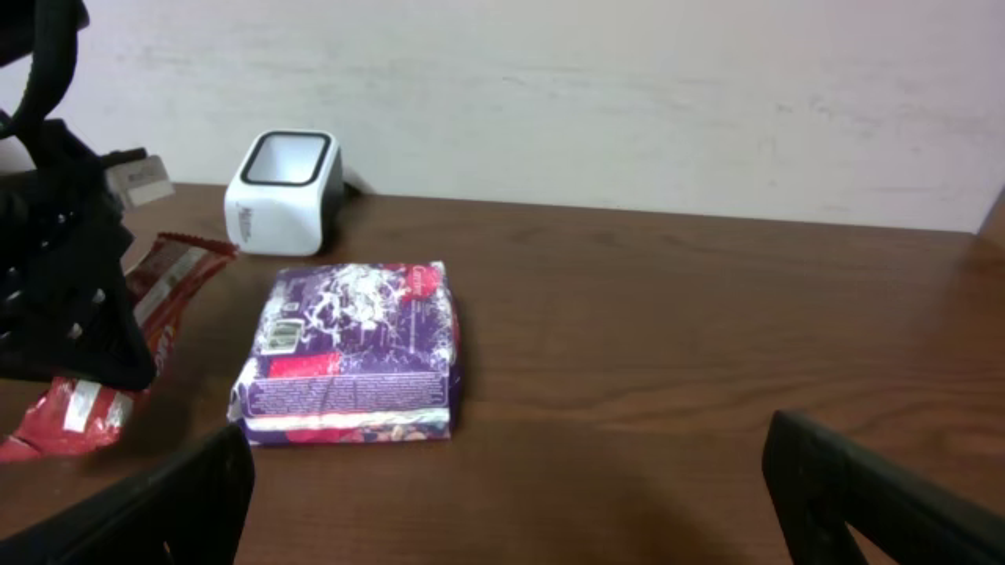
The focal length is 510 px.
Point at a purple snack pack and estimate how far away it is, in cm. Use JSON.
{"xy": [350, 375], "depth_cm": 27.0}
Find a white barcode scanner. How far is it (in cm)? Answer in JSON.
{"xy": [285, 190], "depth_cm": 45.4}
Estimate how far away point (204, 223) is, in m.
0.529
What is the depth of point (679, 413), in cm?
32.8
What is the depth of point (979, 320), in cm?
43.8
